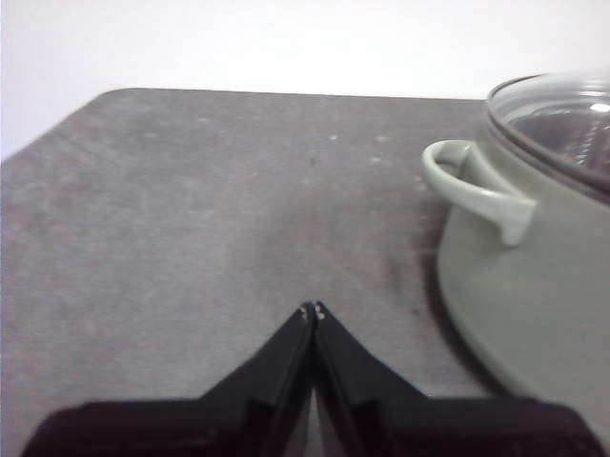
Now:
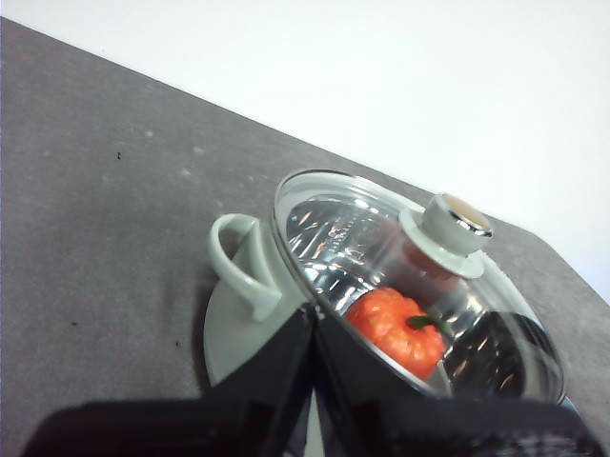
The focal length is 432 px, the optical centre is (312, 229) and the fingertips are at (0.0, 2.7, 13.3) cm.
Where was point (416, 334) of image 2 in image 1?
out of view
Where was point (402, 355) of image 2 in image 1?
out of view
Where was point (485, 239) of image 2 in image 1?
out of view
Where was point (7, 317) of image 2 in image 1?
[252, 306]
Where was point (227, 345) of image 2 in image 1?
[474, 290]
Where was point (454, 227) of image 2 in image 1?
out of view
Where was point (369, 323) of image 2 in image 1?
out of view
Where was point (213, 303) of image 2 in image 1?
[445, 252]
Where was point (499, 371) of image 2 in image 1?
out of view
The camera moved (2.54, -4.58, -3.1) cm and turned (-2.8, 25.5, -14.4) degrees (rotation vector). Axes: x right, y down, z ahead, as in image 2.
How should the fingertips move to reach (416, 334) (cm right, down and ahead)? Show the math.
Match in image 1: out of view, so can't triangulate
Estimated depth: about 31.4 cm
Right of the camera = (x - centre x) * depth / focal length = (416 - 312) * 31.4 / 432 = 7.6 cm
Down from the camera = (y - centre y) * depth / focal length = (334 - 229) * 31.4 / 432 = 7.6 cm
Offset = (right, down, depth) - fingertips = (7.6, 7.6, 31.4) - (0.0, 2.7, 13.3) = (7.6, 4.9, 18.1) cm
Would the fingertips close on that exact spot? no
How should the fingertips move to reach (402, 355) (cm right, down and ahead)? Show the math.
Match in image 1: out of view, so can't triangulate
Estimated depth: about 30.0 cm
Right of the camera = (x - centre x) * depth / focal length = (402 - 312) * 30.0 / 432 = 6.2 cm
Down from the camera = (y - centre y) * depth / focal length = (355 - 229) * 30.0 / 432 = 8.8 cm
Offset = (right, down, depth) - fingertips = (6.2, 8.8, 30.0) - (0.0, 2.7, 13.3) = (6.2, 6.1, 16.7) cm
Would the fingertips close on that exact spot? no
